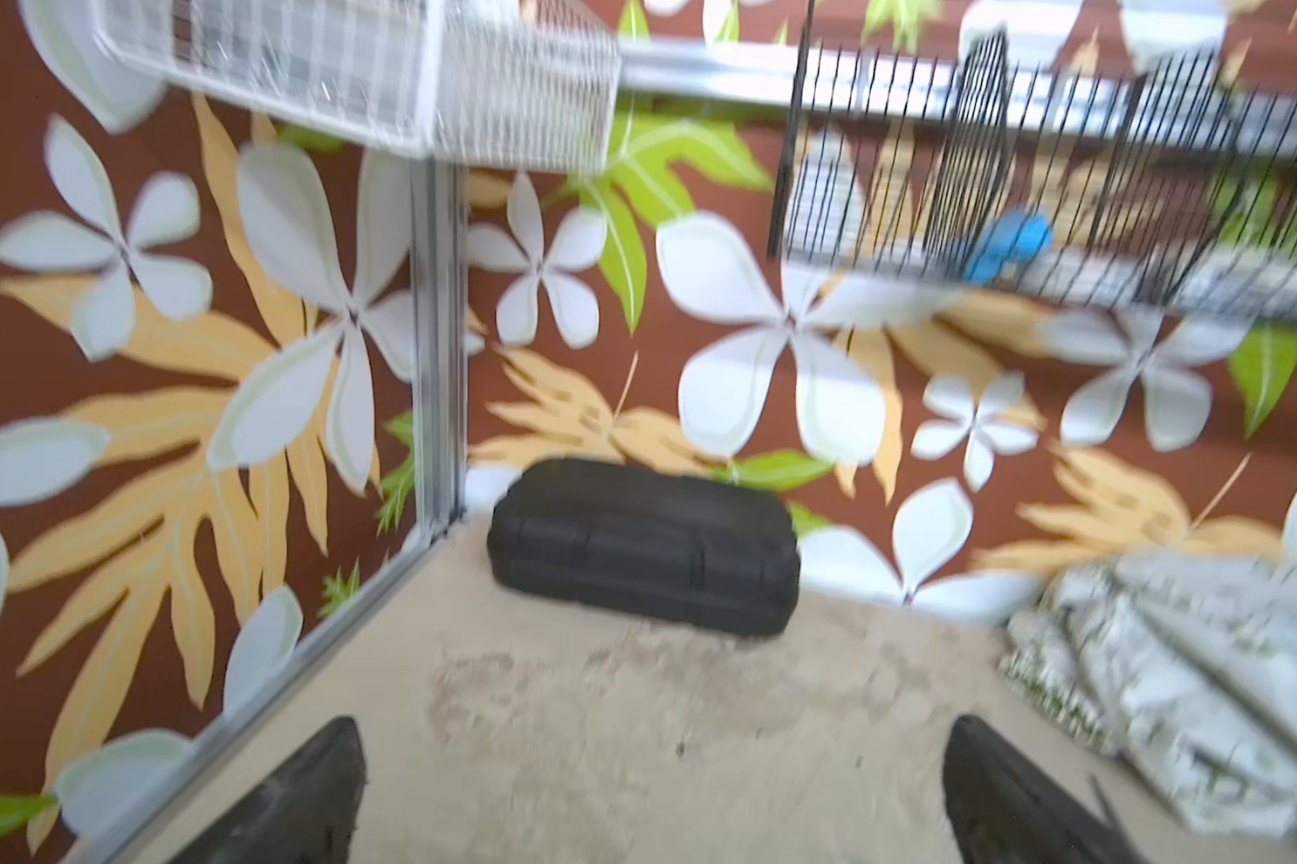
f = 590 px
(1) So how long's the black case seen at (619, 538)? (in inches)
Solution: Approximately 9.4 inches
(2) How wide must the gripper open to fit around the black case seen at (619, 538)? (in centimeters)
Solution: Approximately 12.0 centimeters
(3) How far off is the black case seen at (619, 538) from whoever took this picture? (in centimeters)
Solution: Approximately 44.6 centimeters
